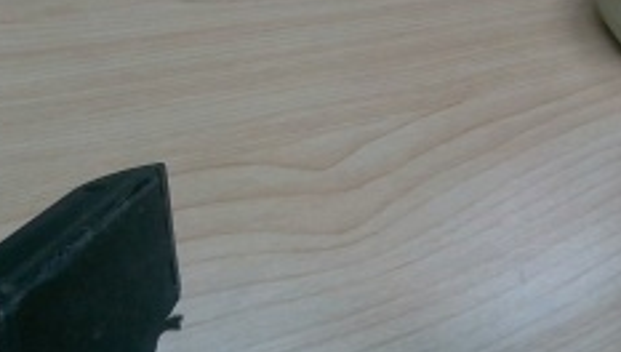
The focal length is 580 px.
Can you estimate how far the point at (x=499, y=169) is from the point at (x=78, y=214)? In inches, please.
~5.3 in
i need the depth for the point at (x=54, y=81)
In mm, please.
~211 mm
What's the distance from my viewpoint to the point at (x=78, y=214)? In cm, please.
~7.7 cm
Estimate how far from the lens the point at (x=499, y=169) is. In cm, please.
~17.9 cm
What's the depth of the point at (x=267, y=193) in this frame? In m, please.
~0.174 m
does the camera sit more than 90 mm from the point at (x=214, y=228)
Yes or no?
yes
